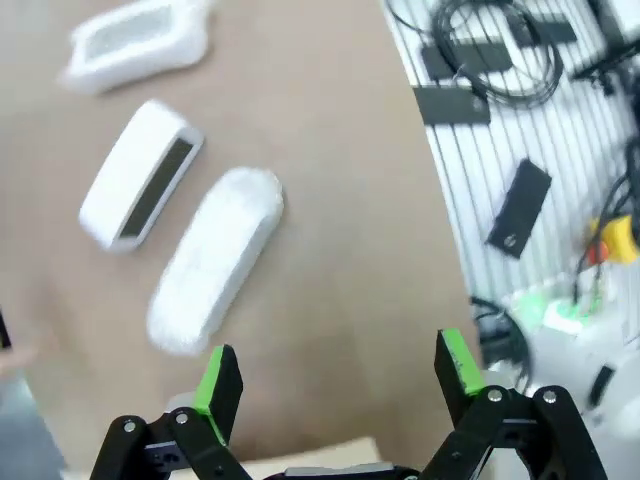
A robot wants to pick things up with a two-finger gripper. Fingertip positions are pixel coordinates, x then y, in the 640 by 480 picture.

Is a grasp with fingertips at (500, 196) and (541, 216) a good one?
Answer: Yes

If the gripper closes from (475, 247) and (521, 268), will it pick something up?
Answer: No

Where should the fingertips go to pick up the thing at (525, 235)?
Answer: [[498, 194], [540, 222]]

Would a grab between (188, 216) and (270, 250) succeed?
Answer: Yes

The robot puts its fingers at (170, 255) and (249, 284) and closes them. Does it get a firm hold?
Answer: Yes

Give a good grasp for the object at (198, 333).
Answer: [[178, 240], [248, 284]]

